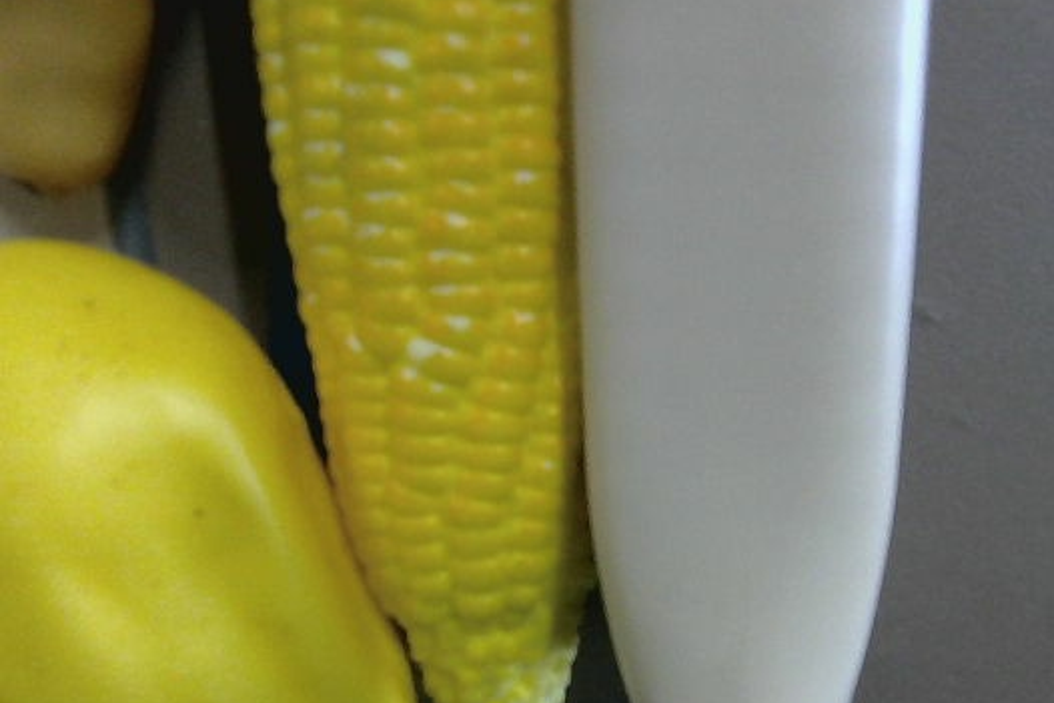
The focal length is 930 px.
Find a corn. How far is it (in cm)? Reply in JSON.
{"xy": [411, 103], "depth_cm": 10.8}
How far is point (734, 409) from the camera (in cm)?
11.2
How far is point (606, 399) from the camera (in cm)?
11.6
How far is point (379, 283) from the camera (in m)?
0.12
